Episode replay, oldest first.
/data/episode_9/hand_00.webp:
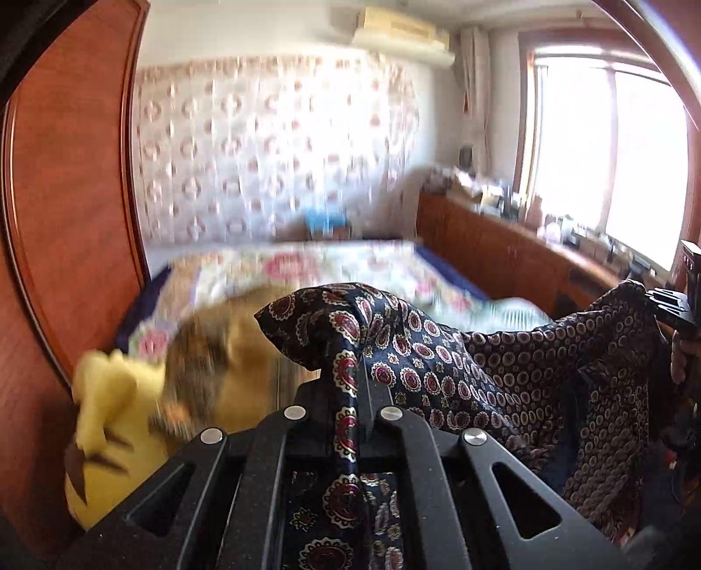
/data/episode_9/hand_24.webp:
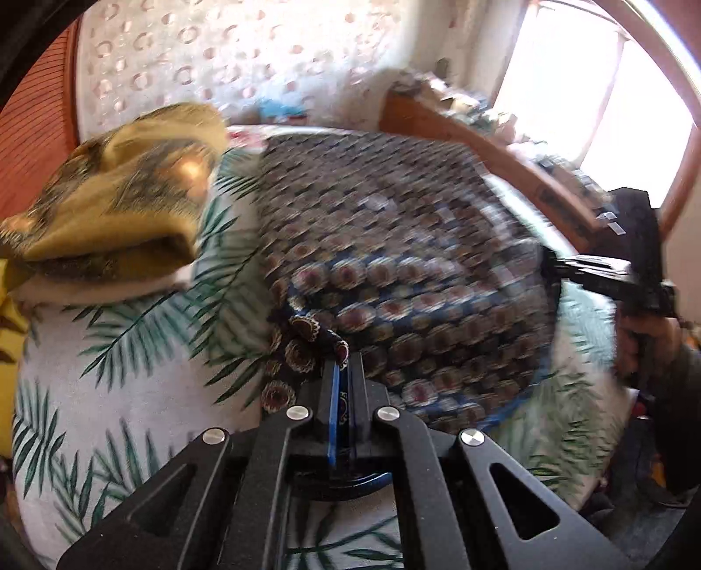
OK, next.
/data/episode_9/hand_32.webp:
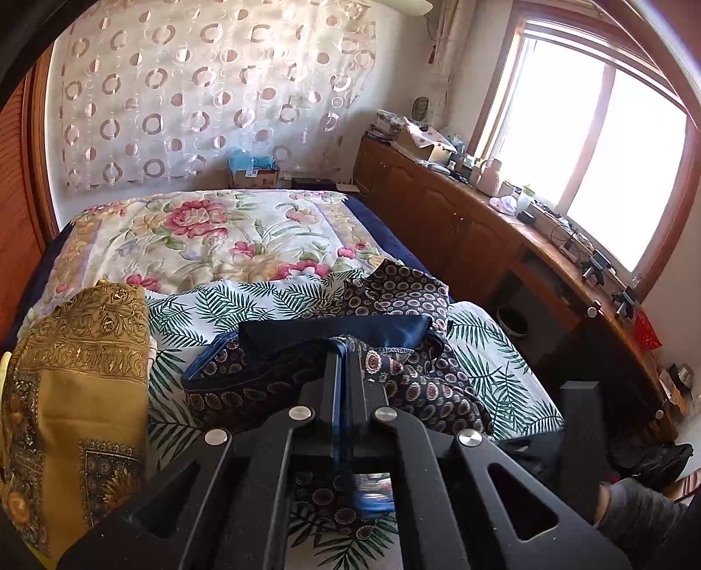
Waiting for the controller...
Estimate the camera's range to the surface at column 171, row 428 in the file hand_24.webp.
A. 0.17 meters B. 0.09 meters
B
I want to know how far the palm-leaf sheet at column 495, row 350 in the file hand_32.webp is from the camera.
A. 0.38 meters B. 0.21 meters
A
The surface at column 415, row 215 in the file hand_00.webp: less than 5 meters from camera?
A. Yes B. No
A
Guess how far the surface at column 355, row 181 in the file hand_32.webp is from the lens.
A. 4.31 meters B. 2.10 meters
B
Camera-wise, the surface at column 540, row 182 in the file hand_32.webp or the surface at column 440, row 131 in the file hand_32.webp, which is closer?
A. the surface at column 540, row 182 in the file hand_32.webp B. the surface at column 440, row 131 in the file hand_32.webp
A
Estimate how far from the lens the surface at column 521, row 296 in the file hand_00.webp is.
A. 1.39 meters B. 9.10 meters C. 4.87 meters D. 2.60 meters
A
